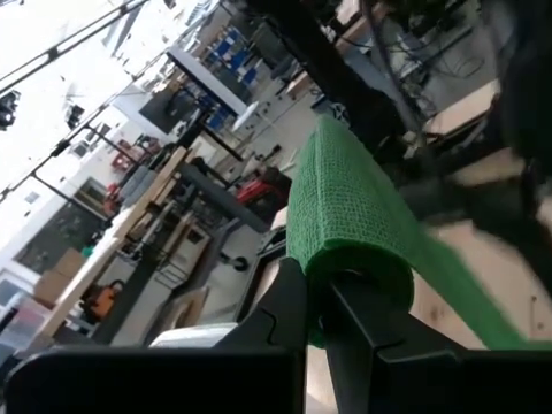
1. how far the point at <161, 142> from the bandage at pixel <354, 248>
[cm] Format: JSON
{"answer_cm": 464.4}
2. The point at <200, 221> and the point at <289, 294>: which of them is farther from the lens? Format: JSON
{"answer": "point at <200, 221>"}
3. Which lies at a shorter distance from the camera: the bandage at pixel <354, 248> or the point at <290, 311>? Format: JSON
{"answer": "point at <290, 311>"}
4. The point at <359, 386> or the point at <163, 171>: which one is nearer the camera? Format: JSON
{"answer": "point at <359, 386>"}
